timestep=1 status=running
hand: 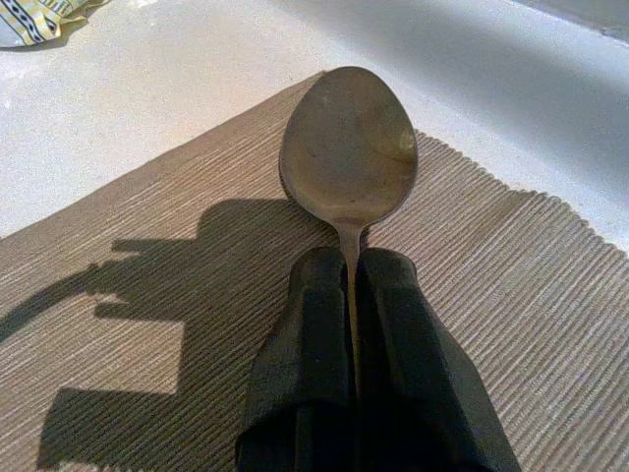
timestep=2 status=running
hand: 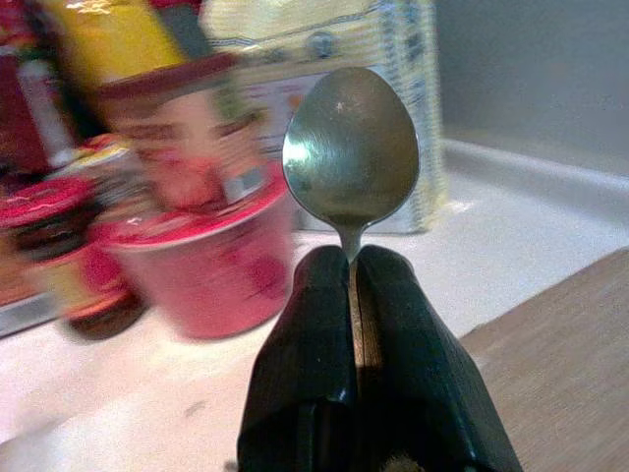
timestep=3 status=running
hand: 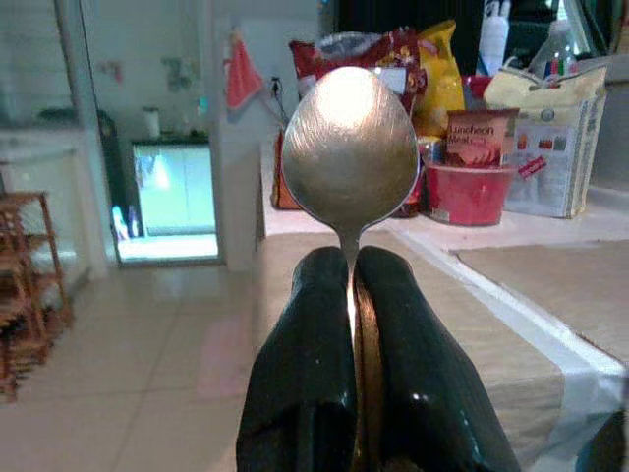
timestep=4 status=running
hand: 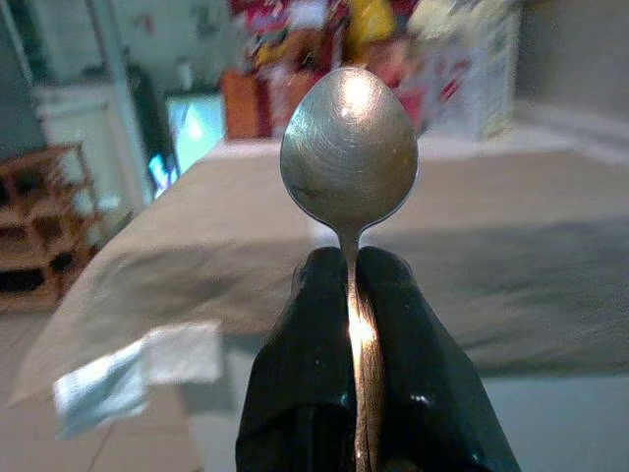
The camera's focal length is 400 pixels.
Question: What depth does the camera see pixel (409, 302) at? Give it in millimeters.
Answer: 74

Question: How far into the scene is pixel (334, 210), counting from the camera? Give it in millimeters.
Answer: 120

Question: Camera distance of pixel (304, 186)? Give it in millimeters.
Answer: 122

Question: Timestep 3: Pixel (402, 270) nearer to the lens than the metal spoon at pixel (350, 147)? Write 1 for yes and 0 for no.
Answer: 1

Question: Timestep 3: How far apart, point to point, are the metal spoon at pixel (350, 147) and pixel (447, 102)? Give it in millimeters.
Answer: 587

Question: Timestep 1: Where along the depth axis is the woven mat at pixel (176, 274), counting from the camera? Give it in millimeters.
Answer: 110

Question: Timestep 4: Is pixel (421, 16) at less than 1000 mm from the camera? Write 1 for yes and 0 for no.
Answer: 1

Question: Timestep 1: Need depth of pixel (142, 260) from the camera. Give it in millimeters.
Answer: 114

